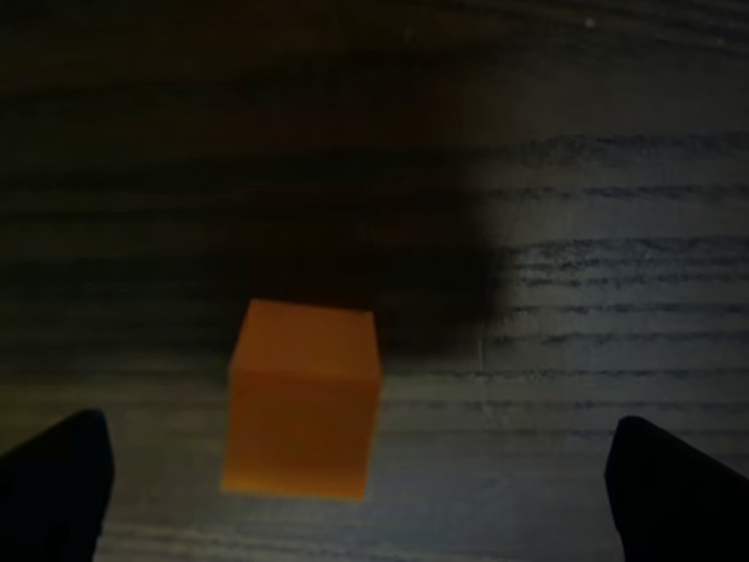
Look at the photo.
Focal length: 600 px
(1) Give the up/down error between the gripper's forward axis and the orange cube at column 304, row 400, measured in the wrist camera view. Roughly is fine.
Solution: 6 millimeters up
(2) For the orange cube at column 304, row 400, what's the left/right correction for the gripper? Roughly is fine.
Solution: 8 millimeters to the left
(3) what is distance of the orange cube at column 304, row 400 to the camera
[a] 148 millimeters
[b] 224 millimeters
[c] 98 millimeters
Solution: [c] 98 millimeters
